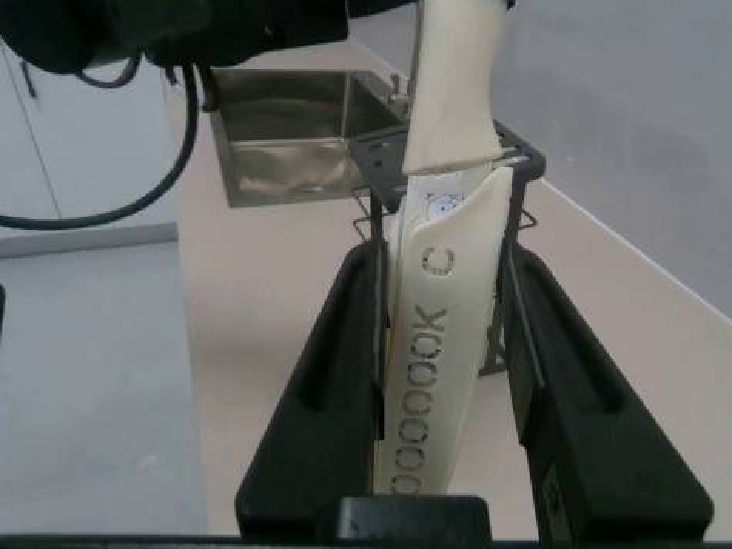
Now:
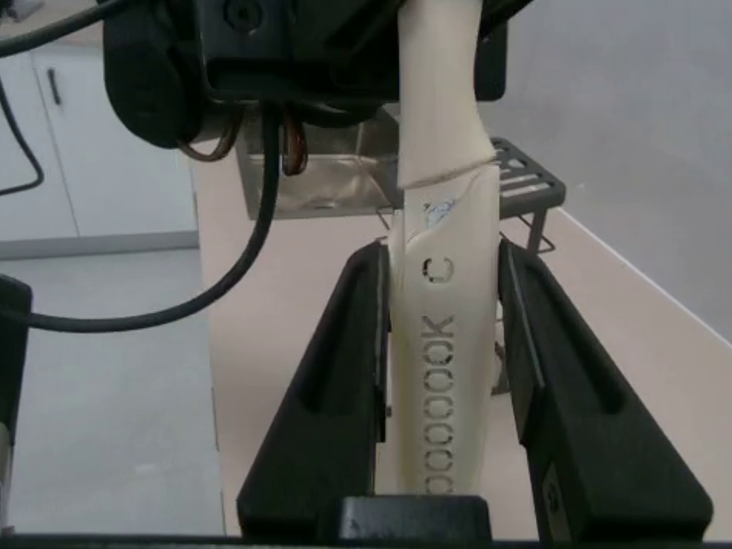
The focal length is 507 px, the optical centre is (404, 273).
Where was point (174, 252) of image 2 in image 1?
[153, 245]
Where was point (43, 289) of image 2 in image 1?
[17, 287]
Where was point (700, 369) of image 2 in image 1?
[687, 345]
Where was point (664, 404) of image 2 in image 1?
[653, 381]
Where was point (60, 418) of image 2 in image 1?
[45, 419]
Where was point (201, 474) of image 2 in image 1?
[191, 468]
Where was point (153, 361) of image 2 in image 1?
[138, 357]
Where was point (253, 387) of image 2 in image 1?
[236, 380]
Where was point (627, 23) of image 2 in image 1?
out of view
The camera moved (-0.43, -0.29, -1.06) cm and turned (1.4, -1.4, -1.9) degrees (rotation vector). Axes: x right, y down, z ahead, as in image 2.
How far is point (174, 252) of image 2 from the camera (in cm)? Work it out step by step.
Match in image 1: (153, 245)
Lens distortion: small
With the camera's turn undone = (153, 245) rotated by (-1.4, 1.4, 1.9) degrees = (169, 250)
Parallax in x = 169 - 174 = -5 px, too small to triangulate
Depth by eye ~ 202.4 cm
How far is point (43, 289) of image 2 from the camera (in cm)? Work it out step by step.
Match in image 1: (17, 287)
Lens distortion: small
With the camera's turn undone = (17, 287) rotated by (-1.4, 1.4, 1.9) degrees = (36, 287)
Parallax in x = 36 - 43 = -7 px, too small to triangulate
Depth by eye ~ 175.1 cm
